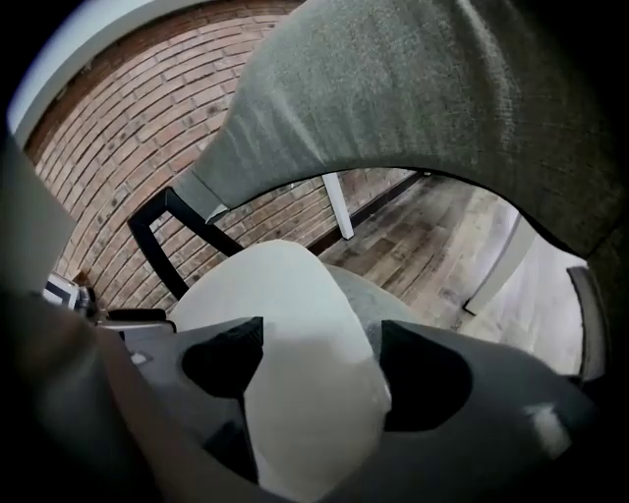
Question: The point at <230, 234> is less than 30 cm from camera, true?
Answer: Nope.

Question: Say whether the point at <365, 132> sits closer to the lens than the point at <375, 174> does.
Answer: Yep.

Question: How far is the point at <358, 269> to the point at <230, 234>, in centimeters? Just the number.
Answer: 59.8

